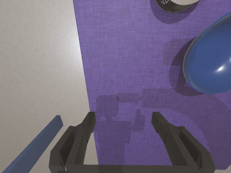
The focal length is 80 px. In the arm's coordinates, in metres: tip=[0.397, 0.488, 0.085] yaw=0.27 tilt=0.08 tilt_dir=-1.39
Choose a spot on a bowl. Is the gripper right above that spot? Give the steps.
Bowl: at (210, 58)
Spot straight below the gripper: (121, 93)
Gap right in the picture ≈ 0.188 m
Gap up in the picture ≈ 0.084 m
Picture right, in the arm's axes = (cos(yaw), sin(yaw)) = (cos(0.27), sin(0.27)) = (0.964, 0.267)
Picture up, in the arm's axes = (-sin(yaw), cos(yaw)) = (-0.267, 0.964)
Move = gap right × picture right + gap up × picture up = 0.188 × (0.964, 0.267) + 0.084 × (-0.267, 0.964) = (0.159, 0.131) m
Target = tip + move = (0.397, 0.488) + (0.159, 0.131) = (0.556, 0.619) m
Distance to move = √(0.159² + 0.131²) = 0.206 m
Lined up (within 0.02 m)? 0.206 ≥ 0.02, so no
